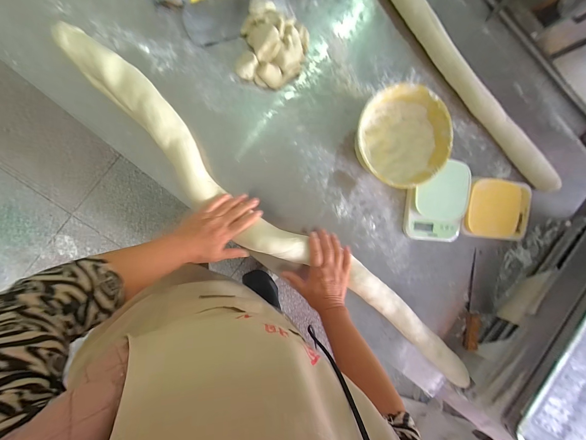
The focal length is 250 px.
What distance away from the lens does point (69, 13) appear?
1.592 feet

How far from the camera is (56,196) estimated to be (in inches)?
46.13

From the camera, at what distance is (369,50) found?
596mm

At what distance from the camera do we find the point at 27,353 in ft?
0.665

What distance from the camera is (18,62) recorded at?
1.576ft

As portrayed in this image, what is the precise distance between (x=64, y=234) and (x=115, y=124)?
3.301ft

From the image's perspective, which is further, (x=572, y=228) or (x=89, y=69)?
(x=572, y=228)

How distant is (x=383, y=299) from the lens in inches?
23.11

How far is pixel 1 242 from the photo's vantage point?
113.6 cm

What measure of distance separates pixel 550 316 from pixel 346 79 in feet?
2.536

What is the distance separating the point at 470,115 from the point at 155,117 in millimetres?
728

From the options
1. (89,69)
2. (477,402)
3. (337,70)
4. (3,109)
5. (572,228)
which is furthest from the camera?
(3,109)

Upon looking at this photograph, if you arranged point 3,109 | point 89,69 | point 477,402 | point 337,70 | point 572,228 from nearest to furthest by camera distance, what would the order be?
point 89,69 < point 337,70 < point 477,402 < point 572,228 < point 3,109

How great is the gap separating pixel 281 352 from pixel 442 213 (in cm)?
57.6

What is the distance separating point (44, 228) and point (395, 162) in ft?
4.991

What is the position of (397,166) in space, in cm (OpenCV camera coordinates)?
(23.6, -12.0, 57.2)

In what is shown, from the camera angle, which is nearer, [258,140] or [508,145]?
[258,140]

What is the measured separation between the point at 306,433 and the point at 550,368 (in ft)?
2.666

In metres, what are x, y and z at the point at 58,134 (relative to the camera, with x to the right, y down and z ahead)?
(-1.070, -0.389, 1.152)

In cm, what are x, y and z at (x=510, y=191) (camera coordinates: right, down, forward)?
(56.4, -7.3, 65.5)

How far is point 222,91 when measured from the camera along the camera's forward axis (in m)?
0.541

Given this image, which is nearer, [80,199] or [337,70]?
[337,70]

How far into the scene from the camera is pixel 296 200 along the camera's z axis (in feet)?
1.940
